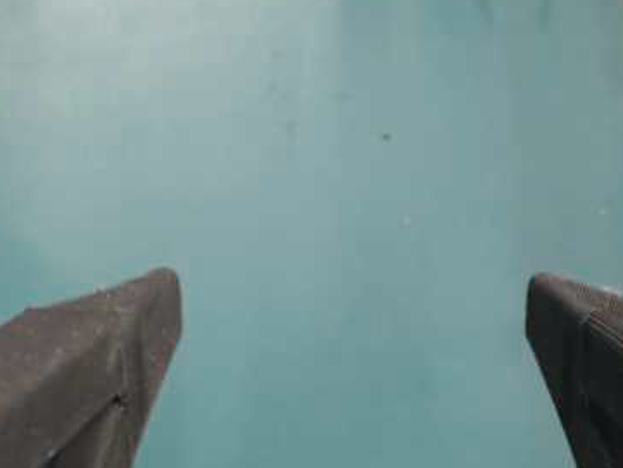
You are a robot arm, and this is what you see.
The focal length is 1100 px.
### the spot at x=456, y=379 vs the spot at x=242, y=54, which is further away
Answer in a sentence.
When the spot at x=456, y=379 and the spot at x=242, y=54 are compared by camera distance, the farther is the spot at x=242, y=54.

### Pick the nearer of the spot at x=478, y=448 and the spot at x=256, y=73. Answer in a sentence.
Of the spot at x=478, y=448 and the spot at x=256, y=73, the shallower in depth is the spot at x=478, y=448.

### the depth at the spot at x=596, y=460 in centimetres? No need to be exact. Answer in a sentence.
The distance between the lens and the spot at x=596, y=460 is 14 cm.

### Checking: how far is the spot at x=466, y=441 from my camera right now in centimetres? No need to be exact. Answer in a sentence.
From where the picture was taken, the spot at x=466, y=441 is about 25 cm away.

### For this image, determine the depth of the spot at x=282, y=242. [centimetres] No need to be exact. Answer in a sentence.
The camera's distance to the spot at x=282, y=242 comes out to 28 cm.

